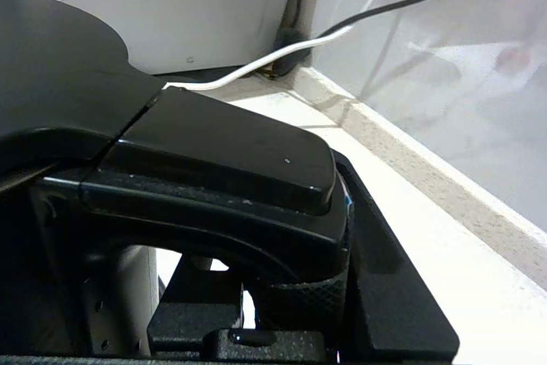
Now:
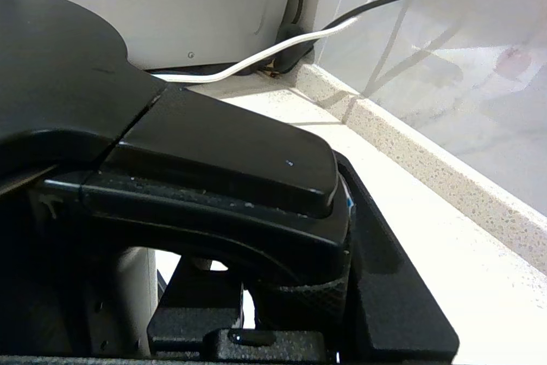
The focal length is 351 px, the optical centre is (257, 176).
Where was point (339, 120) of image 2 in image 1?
[335, 123]
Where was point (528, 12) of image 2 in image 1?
[517, 26]
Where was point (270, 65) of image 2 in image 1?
[269, 68]
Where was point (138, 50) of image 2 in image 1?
[139, 55]
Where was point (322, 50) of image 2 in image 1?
[320, 53]
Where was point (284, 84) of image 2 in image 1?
[282, 86]
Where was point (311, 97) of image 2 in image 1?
[308, 99]
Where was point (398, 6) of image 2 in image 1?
[393, 14]
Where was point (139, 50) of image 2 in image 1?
[140, 54]
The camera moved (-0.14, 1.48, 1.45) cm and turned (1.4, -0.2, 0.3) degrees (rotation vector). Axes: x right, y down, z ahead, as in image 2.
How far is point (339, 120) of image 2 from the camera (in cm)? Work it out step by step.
Same point in image 1: (335, 123)
Lens distortion: small
Corrected for the turn = (335, 123) rotated by (-1.4, 0.2, -0.3) degrees = (336, 131)
Shift in y = 131 - 120 = 11 px
Pixels from centre = 131 - 176 = -45 px
Depth = (focal length * move down - pixels from centre * move ahead) / shift = (351 * 1.48 - (-45) * 1.45) / 11 = (519.48 - (-65.25)) / 11 = 584.73 / 11 = 53.2 cm
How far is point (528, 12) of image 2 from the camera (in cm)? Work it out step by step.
Same point in image 1: (517, 26)
Lens distortion: too large to triangulate
Depth ≈ 33.8 cm
